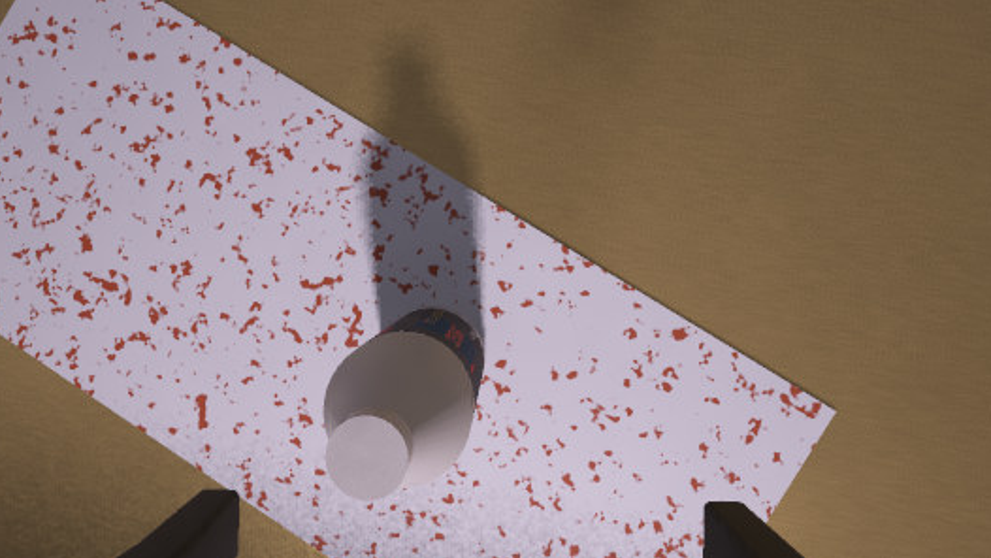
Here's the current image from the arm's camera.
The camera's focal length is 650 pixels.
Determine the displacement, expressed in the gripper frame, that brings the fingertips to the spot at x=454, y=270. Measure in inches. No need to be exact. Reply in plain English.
Should be 0 inches left, 1 inch up and 11 inches forward.
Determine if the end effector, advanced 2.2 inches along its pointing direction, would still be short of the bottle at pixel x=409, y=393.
yes
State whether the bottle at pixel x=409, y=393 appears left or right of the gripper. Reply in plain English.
Left, judging by the image.
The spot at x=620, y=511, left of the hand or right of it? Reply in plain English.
Hmm, right.
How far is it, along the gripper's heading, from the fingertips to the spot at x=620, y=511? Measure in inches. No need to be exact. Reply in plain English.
11 inches along the approach axis.
